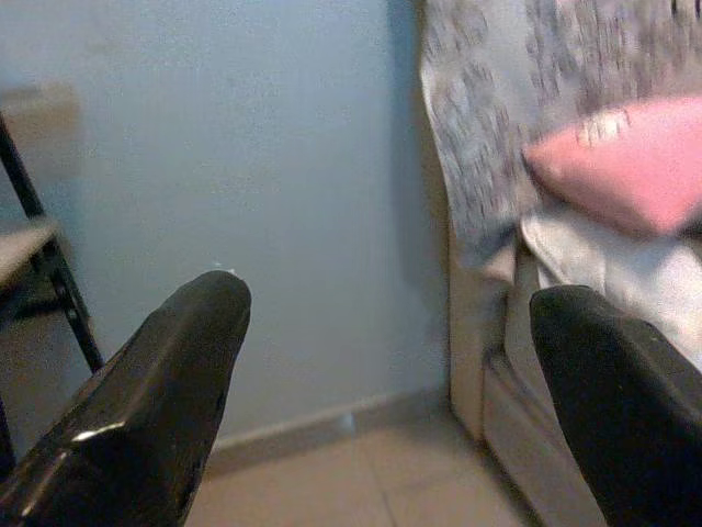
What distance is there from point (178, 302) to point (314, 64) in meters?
0.79

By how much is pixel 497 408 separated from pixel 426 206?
1.392 feet

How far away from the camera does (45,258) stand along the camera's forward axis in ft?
2.30

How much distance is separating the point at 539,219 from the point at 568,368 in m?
0.71

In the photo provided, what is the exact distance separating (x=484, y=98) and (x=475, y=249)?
249mm

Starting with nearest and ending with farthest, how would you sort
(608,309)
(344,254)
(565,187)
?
(608,309) → (565,187) → (344,254)

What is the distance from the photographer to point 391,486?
0.95m

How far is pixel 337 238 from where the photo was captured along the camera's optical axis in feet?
2.92

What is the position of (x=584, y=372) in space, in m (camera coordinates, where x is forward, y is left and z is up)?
(0.079, -0.040, -0.019)

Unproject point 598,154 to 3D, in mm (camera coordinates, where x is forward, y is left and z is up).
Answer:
(641, -347, 161)

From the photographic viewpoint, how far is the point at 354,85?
31.83 inches

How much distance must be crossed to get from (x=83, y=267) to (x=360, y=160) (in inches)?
20.87

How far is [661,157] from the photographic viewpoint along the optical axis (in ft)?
1.95

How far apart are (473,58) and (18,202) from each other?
0.75m

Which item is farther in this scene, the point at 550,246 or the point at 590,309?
the point at 550,246

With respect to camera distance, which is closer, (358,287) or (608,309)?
(608,309)

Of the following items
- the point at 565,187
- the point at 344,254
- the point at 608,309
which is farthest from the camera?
the point at 344,254

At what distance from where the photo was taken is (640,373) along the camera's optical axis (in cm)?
6.6

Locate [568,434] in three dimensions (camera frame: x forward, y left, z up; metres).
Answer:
(0.084, -0.040, -0.031)

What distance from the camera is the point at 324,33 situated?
2.516 ft

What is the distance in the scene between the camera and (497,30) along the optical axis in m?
0.72

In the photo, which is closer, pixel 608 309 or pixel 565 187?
pixel 608 309

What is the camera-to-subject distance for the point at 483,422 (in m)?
0.96
